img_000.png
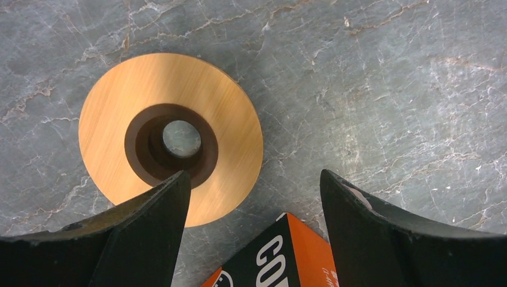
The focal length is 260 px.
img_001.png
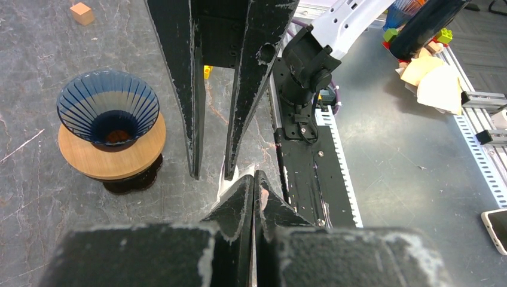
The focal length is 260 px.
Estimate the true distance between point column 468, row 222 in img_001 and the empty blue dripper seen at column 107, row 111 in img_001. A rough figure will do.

65 cm

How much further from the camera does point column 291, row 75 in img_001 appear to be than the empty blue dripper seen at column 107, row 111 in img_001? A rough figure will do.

15 cm

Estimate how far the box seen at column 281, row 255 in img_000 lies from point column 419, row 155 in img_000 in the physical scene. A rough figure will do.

13 cm

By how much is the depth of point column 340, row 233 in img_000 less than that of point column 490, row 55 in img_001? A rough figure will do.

232 cm

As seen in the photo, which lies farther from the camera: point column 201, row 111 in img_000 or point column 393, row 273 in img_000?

Point column 201, row 111 in img_000

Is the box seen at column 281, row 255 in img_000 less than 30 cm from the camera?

Yep

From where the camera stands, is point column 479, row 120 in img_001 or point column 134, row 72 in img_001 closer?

Point column 134, row 72 in img_001

